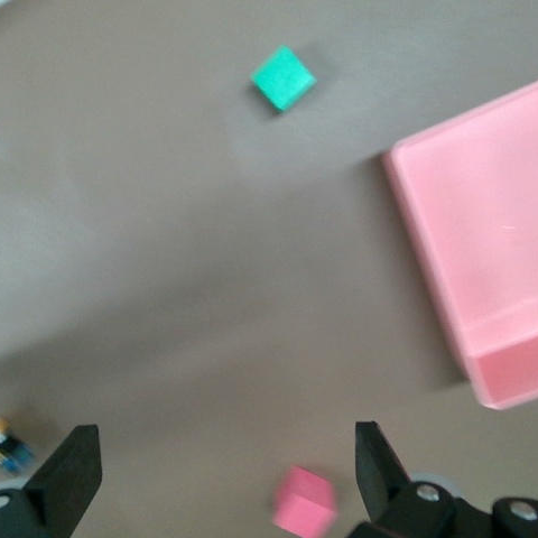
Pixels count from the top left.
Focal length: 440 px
Relative to the bin located at column 523, row 258, tell me if the pink cube located at column 302, row 500 is right or left in the image.
a. right b. left
=> b.
Toward the pink cube located at column 302, row 500 in the image: is the bin located at column 523, row 258 moved up or down?
a. up b. down
=> b.
To put the green cube located at column 285, row 76 where the bin located at column 523, row 258 is, should it go right or left in the photo?
a. left b. right
=> b.
Where is the pink cube located at column 302, row 500 vertically in the frame compared to the green cube located at column 285, row 76, up or down?
a. up b. down
=> b.
Based on the photo, is the green cube located at column 285, row 76 narrow enough to grip with fingers that open to 0.077 m?
a. No b. Yes
=> b.
